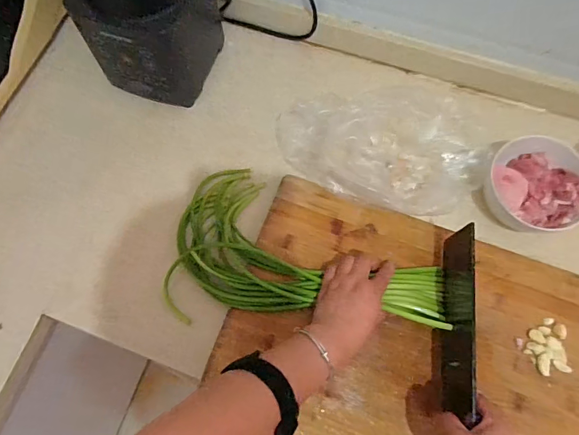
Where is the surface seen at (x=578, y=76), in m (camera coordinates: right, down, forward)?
(0.415, -0.203, 0.592)

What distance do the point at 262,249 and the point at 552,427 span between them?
401 mm

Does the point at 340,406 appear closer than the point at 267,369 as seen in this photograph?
No

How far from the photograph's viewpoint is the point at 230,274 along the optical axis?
52.5 centimetres

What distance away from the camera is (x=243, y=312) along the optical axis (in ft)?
1.690

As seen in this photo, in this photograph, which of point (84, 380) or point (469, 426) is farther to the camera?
point (84, 380)

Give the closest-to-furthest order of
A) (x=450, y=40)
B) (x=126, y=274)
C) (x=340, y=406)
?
(x=340, y=406) → (x=126, y=274) → (x=450, y=40)

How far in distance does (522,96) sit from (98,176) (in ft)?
2.134

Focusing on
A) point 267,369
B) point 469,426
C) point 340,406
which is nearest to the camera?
point 267,369

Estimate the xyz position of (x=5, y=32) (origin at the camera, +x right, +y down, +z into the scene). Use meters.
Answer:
(-0.404, -0.263, 0.557)

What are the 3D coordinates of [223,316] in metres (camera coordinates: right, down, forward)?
(-0.085, 0.126, 0.521)

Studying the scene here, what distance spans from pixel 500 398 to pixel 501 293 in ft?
0.417

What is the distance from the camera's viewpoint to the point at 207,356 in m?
0.507

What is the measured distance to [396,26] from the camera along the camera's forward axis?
0.615 meters

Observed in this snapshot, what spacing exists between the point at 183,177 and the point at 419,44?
0.414 metres

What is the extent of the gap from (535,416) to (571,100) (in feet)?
1.447

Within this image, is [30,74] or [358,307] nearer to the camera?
[358,307]

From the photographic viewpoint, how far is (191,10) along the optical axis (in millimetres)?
532

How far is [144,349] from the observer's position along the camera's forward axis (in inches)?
20.46

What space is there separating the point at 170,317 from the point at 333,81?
0.435 m

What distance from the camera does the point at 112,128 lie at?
2.079 ft

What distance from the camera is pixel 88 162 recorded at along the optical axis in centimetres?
61.2

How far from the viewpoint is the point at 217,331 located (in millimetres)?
518
